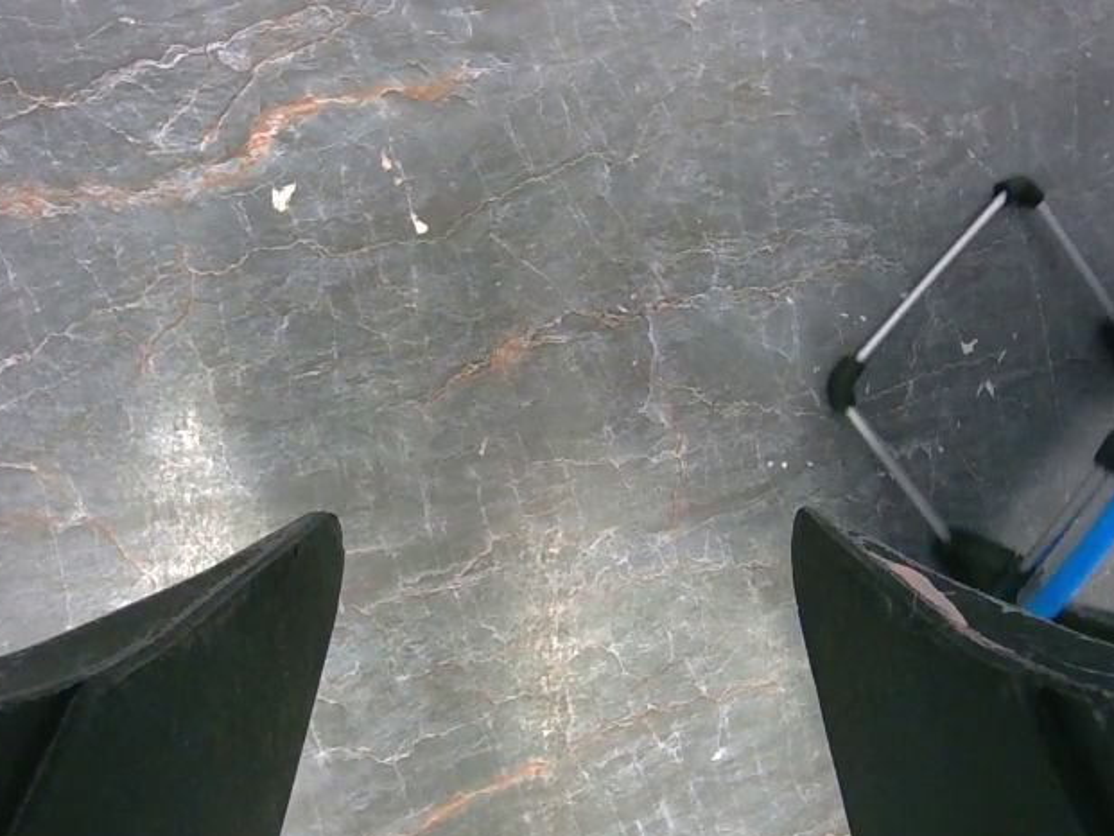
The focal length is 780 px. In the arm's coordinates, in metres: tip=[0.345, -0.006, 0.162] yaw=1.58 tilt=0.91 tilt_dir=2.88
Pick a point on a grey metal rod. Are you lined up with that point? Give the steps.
Grey metal rod: pixel (996, 205)
Where the gripper would land if lowered vertically: (437, 474)
Gap right in the picture ~ 0.273 m
Gap up in the picture ~ 0.123 m
Picture right, in the arm's axes = (cos(yaw), sin(yaw)) = (cos(1.58), sin(1.58)) = (-0.009, 1.000)
Picture up, in the arm's axes = (-sin(yaw), cos(yaw)) = (-1.000, -0.009)
Move = gap right * picture right + gap up * picture up = 0.273 * (-0.009, 1.000) + 0.123 * (-1.000, -0.009) = (-0.125, 0.272) m
New position = tip + move = (0.345, -0.006) + (-0.125, 0.272) = (0.220, 0.266) m
Distance to move = sqrt((-0.125)**2 + 0.272**2) = 0.299 m
Lined up (within 0.02 m)? 0.299 >= 0.02, so no
